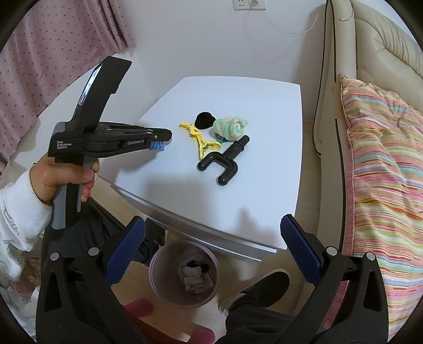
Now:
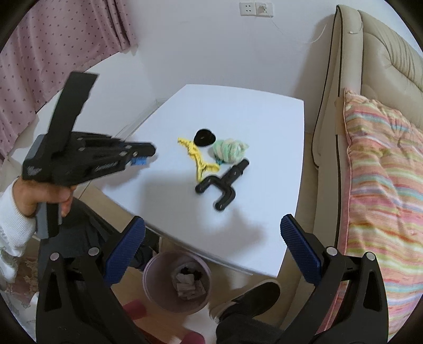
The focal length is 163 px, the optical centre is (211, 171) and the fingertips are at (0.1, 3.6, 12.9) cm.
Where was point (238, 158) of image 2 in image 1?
[238, 134]
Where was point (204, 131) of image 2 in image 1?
[204, 115]
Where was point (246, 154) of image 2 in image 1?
[246, 131]
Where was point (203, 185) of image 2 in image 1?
[205, 161]
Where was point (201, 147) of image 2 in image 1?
[202, 129]
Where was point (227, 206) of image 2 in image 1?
[229, 179]
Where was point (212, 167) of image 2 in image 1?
[213, 145]
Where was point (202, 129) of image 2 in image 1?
[202, 112]
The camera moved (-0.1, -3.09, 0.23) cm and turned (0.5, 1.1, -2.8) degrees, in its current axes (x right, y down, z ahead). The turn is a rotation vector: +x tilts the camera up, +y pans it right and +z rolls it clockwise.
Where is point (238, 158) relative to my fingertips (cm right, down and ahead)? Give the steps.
In image 1: (238, 134)
Lens distortion: small
Corrected for the turn = (238, 134) rotated by (-0.5, -1.1, 2.8) degrees = (236, 137)
Shift in y = 137 - 158 = -21 px
Pixels from centre = 137 - 171 = -34 px
Depth = (focal length × move down - pixels from centre × move ahead) / shift = (163 × (-3.09) - (-34) × 0.23) / (-21) = (-503.67 - (-7.82)) / (-21) = -495.85 / (-21) = 23.6 cm
Right of the camera = (x - centre x) × depth / focal length = (238 - 211) × 23.6 / 163 = 3.9 cm
Down from the camera = (y - centre y) × depth / focal length = (158 - 171) × 23.6 / 163 = -1.9 cm
Offset = (right, down, depth) - fingertips = (3.9, -1.9, 23.6) - (0.1, 3.6, 12.9) = (3.8, -5.5, 10.7) cm
Would the fingertips close on that exact spot? no
